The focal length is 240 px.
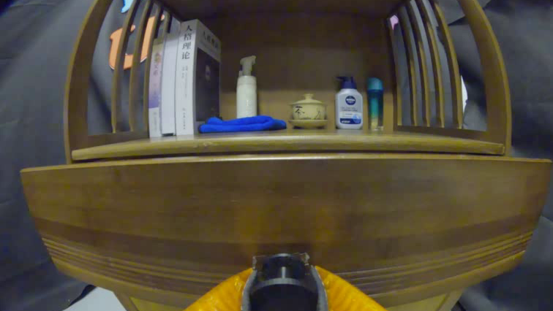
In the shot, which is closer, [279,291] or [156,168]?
[279,291]

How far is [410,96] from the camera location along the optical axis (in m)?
0.419

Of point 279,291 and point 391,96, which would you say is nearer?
point 279,291

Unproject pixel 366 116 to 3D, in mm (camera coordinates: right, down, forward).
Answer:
(210, -110, 521)

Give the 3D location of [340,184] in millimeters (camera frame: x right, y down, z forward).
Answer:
(39, 20, 138)

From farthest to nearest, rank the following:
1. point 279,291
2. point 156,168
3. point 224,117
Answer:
1. point 224,117
2. point 156,168
3. point 279,291

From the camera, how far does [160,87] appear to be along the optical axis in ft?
1.290

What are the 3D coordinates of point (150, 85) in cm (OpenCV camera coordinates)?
(-24.7, -16.5, 39.5)

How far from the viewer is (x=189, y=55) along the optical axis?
37.9 centimetres

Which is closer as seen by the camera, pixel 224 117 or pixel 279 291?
pixel 279 291

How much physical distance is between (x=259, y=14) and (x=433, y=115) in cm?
48.9

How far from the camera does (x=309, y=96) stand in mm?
482

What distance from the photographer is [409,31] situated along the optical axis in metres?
0.375

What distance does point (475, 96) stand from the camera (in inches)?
24.12

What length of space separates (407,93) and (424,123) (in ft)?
0.382

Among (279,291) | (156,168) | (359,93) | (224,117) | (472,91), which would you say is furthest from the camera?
(472,91)

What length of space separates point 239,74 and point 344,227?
46.9 cm

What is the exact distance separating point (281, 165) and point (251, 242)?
0.203 feet

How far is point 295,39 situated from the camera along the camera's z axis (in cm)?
50.5

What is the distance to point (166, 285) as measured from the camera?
151 millimetres

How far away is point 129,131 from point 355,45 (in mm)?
536

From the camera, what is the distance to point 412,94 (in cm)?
41.1

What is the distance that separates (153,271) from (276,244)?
0.110 meters
